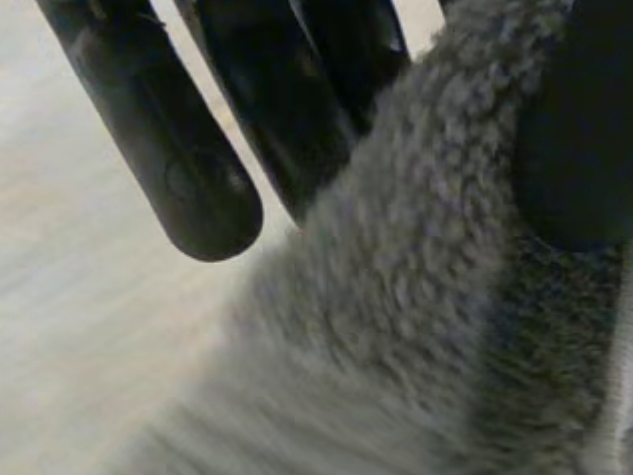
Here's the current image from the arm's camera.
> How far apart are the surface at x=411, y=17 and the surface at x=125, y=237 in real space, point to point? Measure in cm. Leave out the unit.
26.0
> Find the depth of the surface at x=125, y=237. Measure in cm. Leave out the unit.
55.9
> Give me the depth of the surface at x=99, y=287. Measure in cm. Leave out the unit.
55.5
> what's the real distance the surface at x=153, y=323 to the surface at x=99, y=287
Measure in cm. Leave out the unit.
4.3
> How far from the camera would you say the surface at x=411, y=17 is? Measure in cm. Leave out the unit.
58.4
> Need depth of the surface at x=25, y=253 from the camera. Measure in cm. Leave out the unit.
55.6
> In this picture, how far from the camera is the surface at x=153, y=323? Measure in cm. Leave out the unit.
55.3
